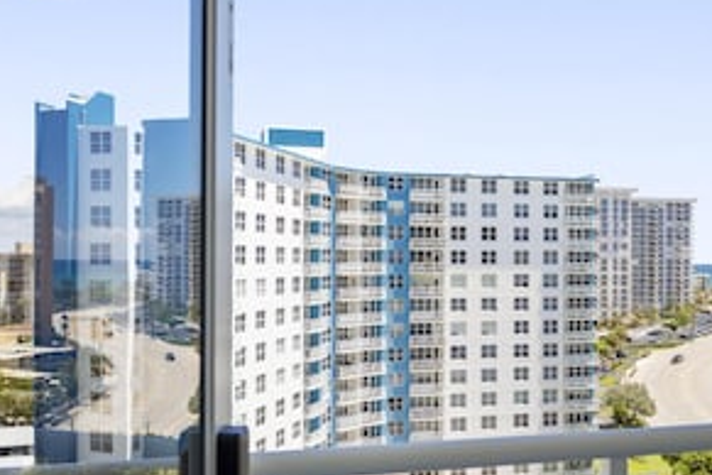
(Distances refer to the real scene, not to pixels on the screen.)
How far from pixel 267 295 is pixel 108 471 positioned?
1.11 meters

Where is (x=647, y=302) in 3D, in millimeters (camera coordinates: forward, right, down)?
(3576, 1309, 294)

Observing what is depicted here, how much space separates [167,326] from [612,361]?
2.75m

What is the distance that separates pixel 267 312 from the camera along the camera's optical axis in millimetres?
1962

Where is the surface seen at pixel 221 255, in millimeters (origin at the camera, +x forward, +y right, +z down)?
(1305, -208, 30)

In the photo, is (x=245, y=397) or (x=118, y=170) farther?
(x=245, y=397)

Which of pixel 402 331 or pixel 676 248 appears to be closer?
pixel 402 331

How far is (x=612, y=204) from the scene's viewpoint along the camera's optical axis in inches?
160

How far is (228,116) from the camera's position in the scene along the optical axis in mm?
1302

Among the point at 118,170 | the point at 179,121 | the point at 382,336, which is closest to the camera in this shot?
the point at 118,170

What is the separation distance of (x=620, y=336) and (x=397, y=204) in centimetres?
114

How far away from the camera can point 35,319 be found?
697 millimetres

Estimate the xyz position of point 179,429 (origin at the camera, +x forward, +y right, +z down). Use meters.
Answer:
(1.11, -0.23, 0.26)

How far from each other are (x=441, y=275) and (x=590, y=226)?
782mm

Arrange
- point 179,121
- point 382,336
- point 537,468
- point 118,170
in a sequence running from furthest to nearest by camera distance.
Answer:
point 382,336 → point 537,468 → point 179,121 → point 118,170

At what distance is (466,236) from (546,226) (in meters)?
0.39

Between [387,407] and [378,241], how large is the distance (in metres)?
0.81

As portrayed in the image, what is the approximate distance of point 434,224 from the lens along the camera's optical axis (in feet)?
11.8

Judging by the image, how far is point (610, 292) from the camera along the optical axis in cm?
356

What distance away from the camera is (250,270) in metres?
1.73

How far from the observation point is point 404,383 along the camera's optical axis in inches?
118

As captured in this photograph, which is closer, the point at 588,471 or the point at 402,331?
the point at 588,471

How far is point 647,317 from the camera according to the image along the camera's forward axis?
3.54 m
